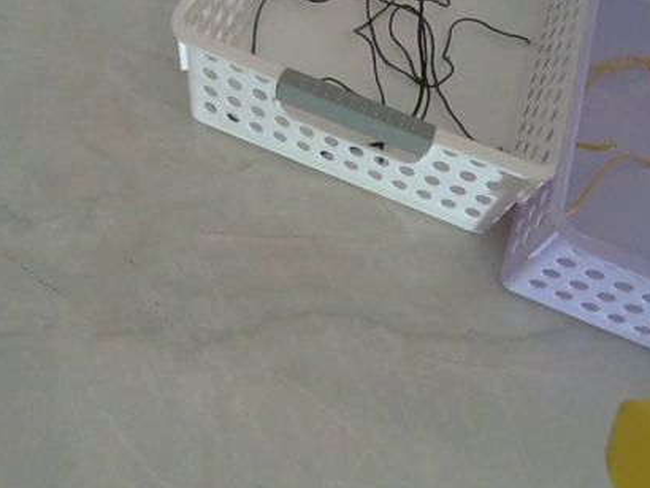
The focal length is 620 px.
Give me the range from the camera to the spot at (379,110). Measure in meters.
Roughly 0.298 meters

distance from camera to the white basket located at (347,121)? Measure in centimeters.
Roughly 30.2 centimeters

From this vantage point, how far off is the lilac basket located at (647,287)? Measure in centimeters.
Roughly 30.2 centimeters

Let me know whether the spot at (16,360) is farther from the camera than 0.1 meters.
Yes

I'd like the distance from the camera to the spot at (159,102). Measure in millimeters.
Roughly 378 millimeters

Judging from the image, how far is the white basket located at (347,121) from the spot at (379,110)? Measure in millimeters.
Roughly 16 millimeters

